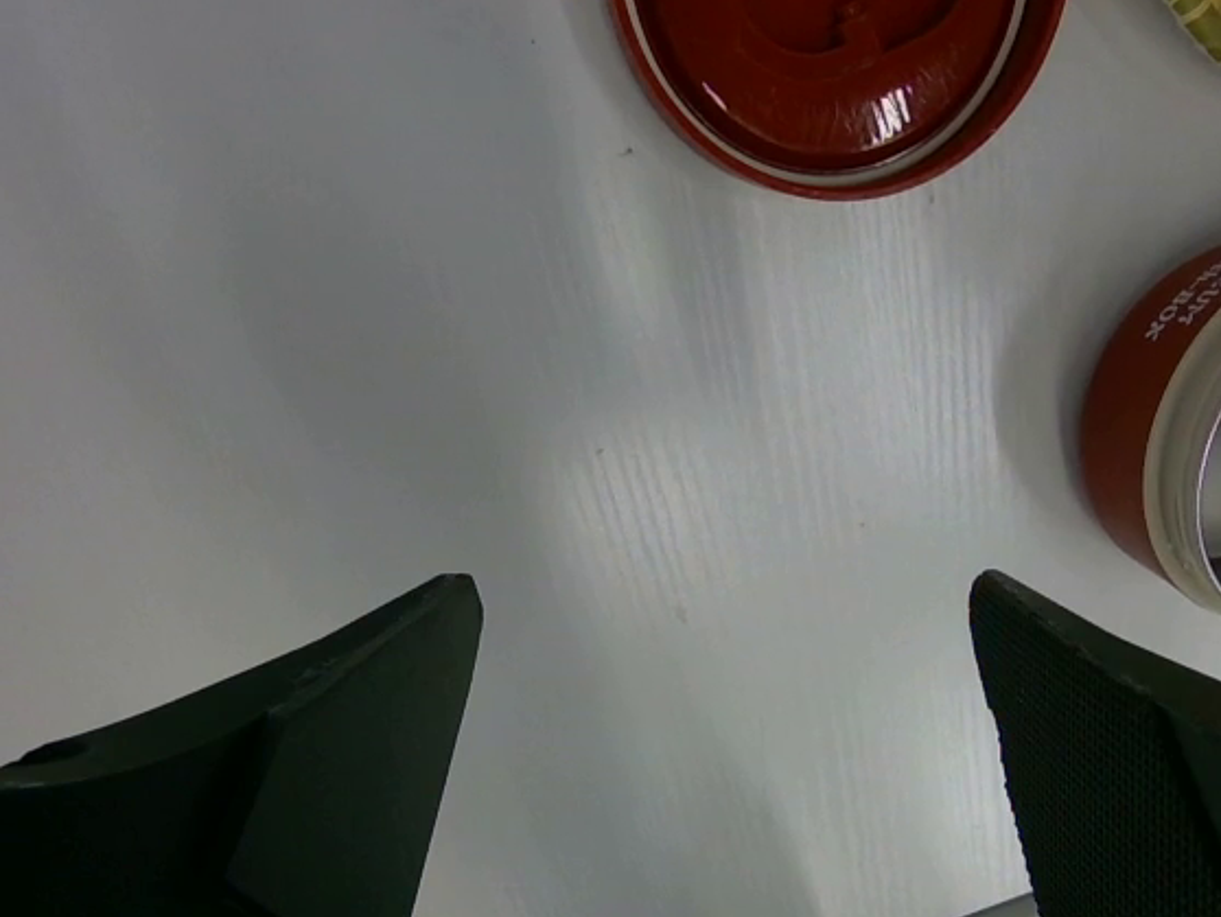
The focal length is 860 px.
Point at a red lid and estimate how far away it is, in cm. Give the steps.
Location: (828, 77)
Opposite edges: (644, 78), (1031, 78)
Size in pixels = 1031 - 644 = 387 px
Actual size ≈ 10.1 cm
Distance from the camera = focal length × actual size / size in pixels = 860 × 10.1 / 387 = 22.4 cm
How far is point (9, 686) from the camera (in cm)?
23.2
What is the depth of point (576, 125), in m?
0.217
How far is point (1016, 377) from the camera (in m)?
0.265
